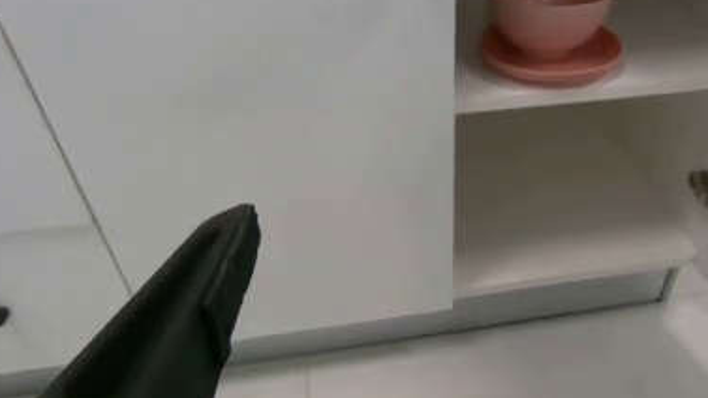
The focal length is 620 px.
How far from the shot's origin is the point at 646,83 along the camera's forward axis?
0.672 metres

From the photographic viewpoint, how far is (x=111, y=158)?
65.9 cm

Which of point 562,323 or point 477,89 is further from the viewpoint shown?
point 562,323

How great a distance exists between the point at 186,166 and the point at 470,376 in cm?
47.7

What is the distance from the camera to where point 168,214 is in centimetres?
70.1

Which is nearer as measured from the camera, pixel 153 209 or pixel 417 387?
pixel 153 209

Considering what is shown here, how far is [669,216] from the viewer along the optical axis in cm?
89.2

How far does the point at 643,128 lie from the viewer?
3.080ft

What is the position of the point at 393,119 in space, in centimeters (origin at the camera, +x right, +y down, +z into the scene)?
(4.3, -8.3, 65.9)

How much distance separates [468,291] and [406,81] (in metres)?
0.332

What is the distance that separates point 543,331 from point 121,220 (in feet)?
1.963

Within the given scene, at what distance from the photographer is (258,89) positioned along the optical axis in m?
0.629

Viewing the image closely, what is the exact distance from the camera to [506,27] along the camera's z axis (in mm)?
714

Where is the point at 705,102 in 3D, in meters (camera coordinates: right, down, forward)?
(0.472, -0.133, 0.779)

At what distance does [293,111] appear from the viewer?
0.644m

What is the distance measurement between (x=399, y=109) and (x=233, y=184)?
0.194 meters

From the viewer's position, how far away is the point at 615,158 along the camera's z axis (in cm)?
100.3

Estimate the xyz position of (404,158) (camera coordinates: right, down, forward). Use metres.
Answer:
(0.057, -0.044, 0.687)

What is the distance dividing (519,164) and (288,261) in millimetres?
459

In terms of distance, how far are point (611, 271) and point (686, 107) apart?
0.254 m

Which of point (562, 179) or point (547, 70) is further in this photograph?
point (562, 179)
